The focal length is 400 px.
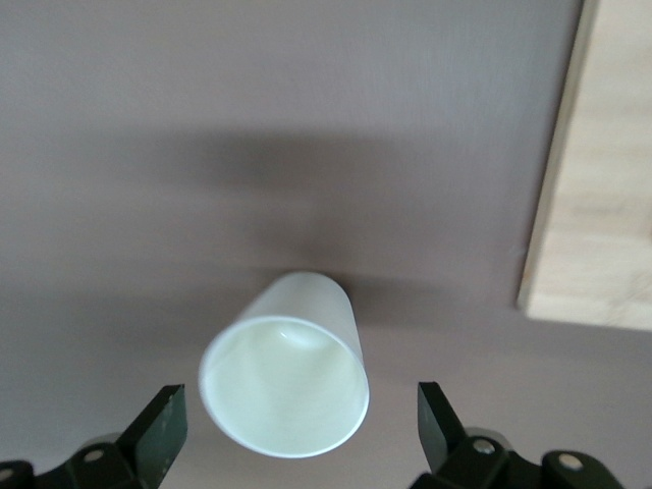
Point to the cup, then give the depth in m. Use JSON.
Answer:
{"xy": [287, 374], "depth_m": 0.230}

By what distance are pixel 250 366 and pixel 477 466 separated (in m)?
0.143

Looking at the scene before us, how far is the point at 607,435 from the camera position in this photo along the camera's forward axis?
258mm

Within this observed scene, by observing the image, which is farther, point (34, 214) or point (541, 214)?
point (34, 214)

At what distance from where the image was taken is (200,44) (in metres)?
0.212

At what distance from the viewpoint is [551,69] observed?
0.201 meters

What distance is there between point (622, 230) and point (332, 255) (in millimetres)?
157

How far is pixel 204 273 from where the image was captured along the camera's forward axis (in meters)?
0.251

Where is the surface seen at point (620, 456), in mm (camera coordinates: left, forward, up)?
(-195, 261, -141)

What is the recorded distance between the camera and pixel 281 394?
216 millimetres

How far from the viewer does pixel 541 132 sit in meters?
0.210

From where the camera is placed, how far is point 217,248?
245 millimetres

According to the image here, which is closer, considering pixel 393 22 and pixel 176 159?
pixel 393 22

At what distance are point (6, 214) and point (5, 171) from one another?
28 mm

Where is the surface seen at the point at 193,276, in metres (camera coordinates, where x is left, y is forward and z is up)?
(0.087, 0.252, -0.020)

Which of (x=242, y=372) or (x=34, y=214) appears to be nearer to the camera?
(x=242, y=372)

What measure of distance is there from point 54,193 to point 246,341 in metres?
0.156

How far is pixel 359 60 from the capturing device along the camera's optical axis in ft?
0.681
